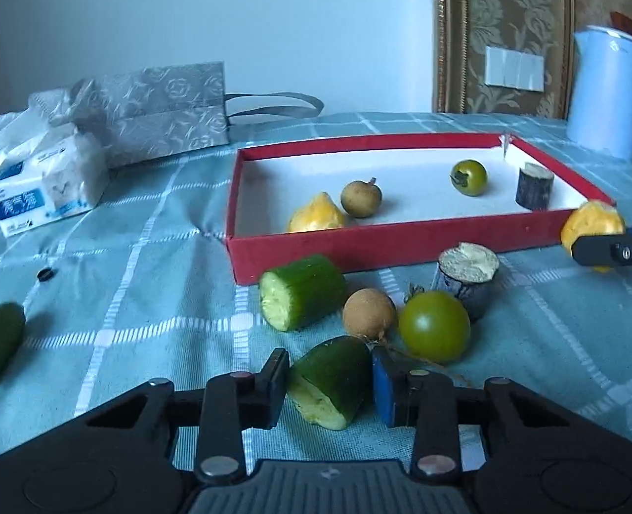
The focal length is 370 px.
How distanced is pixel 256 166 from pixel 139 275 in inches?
6.89

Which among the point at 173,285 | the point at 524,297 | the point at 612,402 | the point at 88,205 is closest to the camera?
the point at 612,402

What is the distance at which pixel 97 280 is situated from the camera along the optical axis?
0.796 feet

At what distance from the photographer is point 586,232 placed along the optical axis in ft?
0.596

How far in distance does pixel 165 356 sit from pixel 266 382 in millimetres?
100

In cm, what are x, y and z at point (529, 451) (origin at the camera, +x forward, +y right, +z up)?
(5.6, 4.1, -3.8)

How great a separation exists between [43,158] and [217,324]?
0.297 meters

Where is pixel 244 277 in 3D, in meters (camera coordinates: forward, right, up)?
(0.224, -0.044, -0.012)

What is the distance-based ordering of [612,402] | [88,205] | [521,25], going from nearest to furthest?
[612,402] → [88,205] → [521,25]

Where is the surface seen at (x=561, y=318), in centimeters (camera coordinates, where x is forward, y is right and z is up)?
(18.7, 14.8, -3.6)

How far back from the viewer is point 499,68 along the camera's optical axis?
674 millimetres

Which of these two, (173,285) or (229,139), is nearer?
(173,285)

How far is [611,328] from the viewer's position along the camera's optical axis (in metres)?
0.172

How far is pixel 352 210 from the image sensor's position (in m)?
0.281

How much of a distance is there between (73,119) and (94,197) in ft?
0.458

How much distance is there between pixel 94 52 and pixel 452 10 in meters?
0.751

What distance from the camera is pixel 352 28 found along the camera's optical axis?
0.679 m

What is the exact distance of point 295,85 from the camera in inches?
28.77

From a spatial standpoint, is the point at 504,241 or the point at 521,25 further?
the point at 521,25

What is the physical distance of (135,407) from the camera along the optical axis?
83mm

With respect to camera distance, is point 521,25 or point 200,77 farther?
point 521,25

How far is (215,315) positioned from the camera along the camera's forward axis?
0.682 feet

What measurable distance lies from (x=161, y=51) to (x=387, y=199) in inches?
24.74
